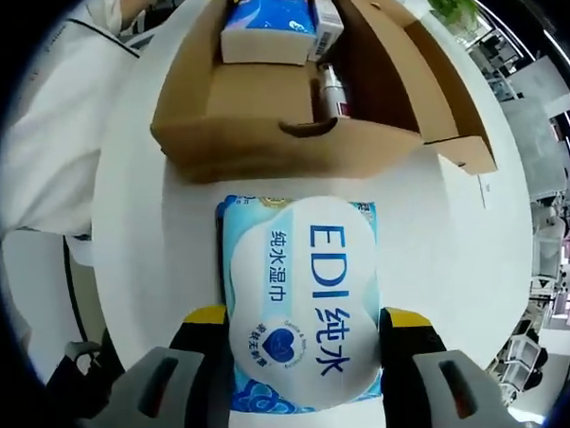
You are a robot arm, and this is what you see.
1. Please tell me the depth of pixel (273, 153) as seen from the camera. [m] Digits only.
0.119
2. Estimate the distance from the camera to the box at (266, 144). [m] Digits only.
0.106
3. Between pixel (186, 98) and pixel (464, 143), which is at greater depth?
pixel (186, 98)
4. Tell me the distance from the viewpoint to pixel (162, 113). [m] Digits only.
0.078
